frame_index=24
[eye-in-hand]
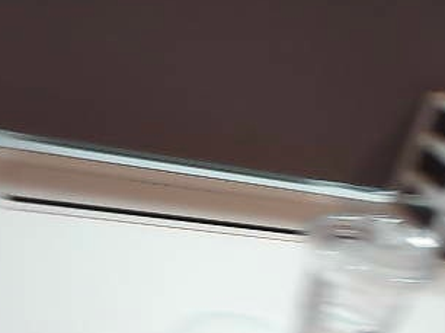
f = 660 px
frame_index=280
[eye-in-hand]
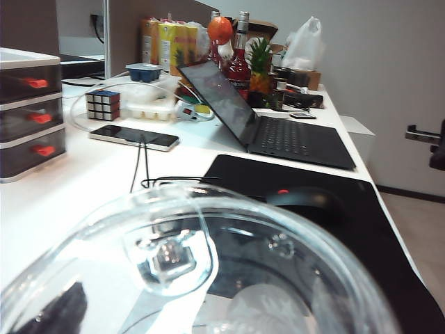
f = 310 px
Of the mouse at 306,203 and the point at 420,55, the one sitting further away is the point at 420,55.
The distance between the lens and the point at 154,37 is 97 cm.
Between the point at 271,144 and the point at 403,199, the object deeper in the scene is the point at 403,199.
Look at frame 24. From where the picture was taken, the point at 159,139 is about 75 cm away.
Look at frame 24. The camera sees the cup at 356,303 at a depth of 40 cm.
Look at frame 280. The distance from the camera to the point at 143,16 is 100 cm.
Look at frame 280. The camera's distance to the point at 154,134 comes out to 66 cm.
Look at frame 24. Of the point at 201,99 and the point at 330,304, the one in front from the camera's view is the point at 330,304.
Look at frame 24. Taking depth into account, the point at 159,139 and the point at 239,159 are 10 cm apart.
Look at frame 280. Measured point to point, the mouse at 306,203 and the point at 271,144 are 27 cm apart.
